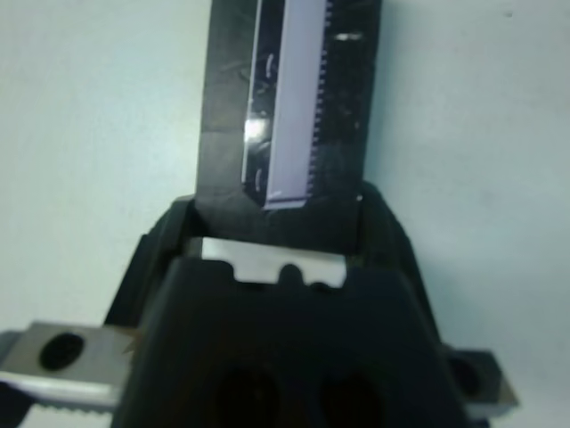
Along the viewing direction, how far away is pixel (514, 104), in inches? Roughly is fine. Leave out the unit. 4
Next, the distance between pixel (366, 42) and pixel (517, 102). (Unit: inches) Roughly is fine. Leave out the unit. 3
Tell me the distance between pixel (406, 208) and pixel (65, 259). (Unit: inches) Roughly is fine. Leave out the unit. 7
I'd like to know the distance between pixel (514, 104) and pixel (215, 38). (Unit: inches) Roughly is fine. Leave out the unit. 5
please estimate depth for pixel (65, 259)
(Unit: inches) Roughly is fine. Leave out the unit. 6
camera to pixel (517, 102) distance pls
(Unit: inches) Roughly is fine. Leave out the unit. 4
